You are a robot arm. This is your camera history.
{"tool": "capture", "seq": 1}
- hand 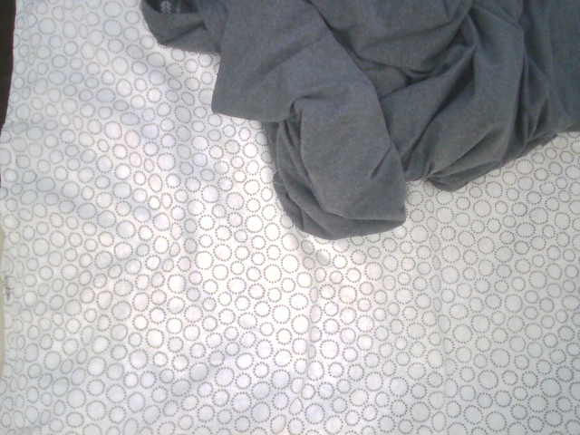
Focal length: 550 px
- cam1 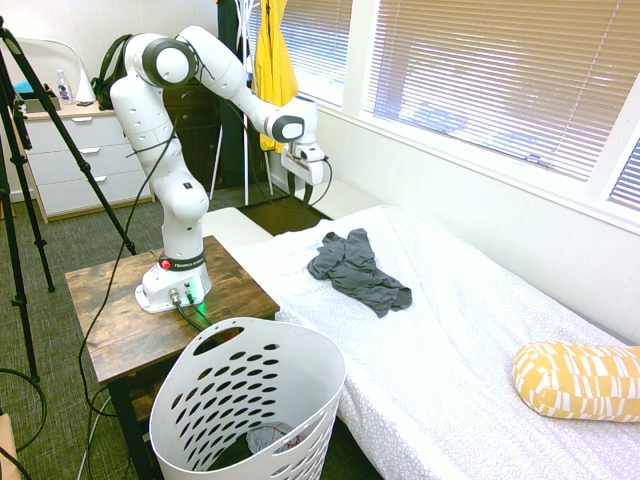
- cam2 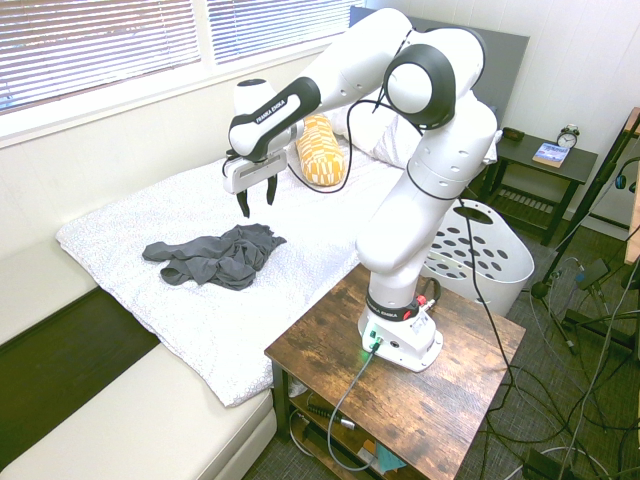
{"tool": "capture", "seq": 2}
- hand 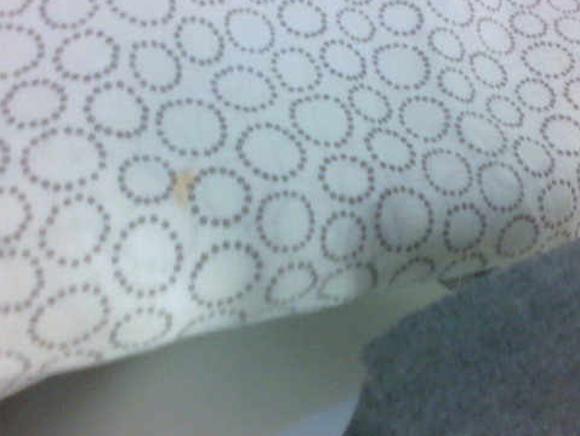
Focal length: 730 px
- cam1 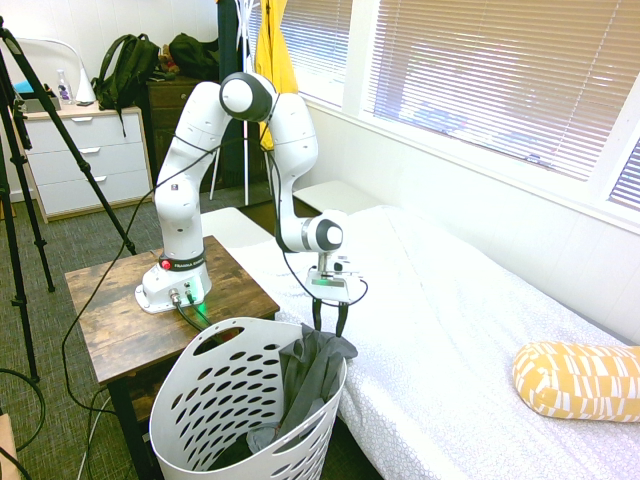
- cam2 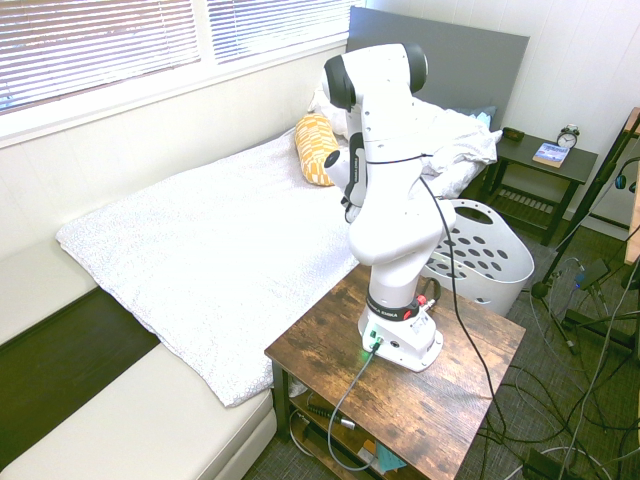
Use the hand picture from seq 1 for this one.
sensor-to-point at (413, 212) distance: 0.437m
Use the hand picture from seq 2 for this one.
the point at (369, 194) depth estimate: 0.170m
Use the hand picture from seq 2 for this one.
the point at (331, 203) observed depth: 0.167m
